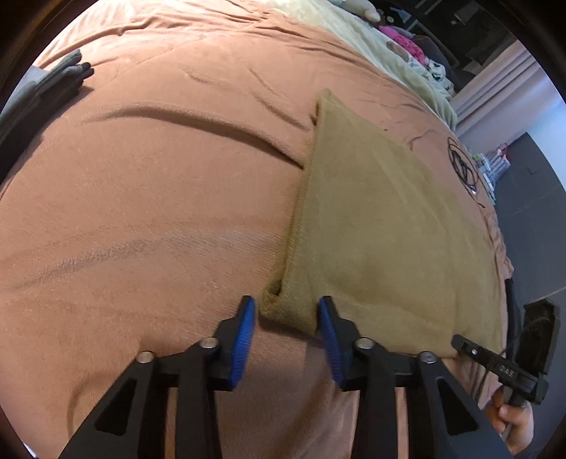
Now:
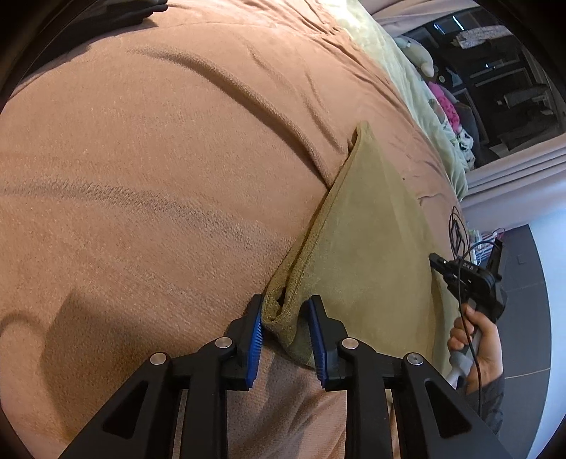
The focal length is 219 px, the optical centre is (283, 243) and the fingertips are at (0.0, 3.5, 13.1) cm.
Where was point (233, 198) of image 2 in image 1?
[210, 215]
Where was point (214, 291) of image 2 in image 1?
[220, 302]
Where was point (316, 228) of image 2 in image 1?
[297, 213]
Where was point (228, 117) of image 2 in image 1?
[184, 145]
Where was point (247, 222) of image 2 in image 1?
[228, 230]
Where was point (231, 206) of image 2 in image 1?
[210, 222]
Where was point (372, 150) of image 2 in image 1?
[337, 116]
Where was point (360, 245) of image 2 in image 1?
[350, 213]
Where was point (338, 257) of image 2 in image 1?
[329, 232]
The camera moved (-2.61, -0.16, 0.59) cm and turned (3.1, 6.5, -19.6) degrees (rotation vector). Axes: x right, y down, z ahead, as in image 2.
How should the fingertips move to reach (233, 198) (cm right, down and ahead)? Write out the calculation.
Same point in image 1: (210, 215)
Lens distortion: small
Without the rotation = (210, 215) rotated by (-3.1, -6.5, 19.6) degrees = (195, 198)
Parallax in x = 195 − 233 = -38 px
Pixels from centre = 195 − 283 = -88 px
Depth = (focal length × move right − pixels from centre × move ahead) / parallax = (219 × (-2.61) − (-88) × 0.59) / (-38) = (-571.59 − (-51.92)) / (-38) = -519.67 / (-38) = 13.7 cm
Right of the camera = (x − centre x) × depth / focal length = (233 − 283) × 13.7 / 219 = -3.1 cm
Down from the camera = (y − centre y) × depth / focal length = (198 − 243) × 13.7 / 219 = -2.8 cm
Offset = (right, down, depth) − fingertips = (-3.1, -2.8, 13.7) − (0.0, 3.5, 13.1) = (-3.1, -6.3, 0.6) cm
Between the fingers? no
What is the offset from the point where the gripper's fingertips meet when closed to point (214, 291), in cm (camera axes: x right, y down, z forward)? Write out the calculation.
Same point in image 1: (220, 302)
Lens distortion: small
Without the rotation = (220, 302) rotated by (-3.1, -6.5, 19.6) degrees = (172, 287)
Parallax in x = 172 − 214 = -42 px
Pixels from centre = 172 − 283 = -111 px
Depth = (focal length × move right − pixels from centre × move ahead) / parallax = (219 × (-2.61) − (-111) × 0.59) / (-42) = (-571.59 − (-65.49)) / (-42) = -506.1 / (-42) = 12.1 cm
Right of the camera ≈ -4.0 cm
Down from the camera ≈ 2.8 cm
Offset = (right, down, depth) − fingertips = (-4.0, 2.8, 12.1) − (0.0, 3.5, 13.1) = (-4.0, -0.7, -1.0) cm
Between the fingers? maybe
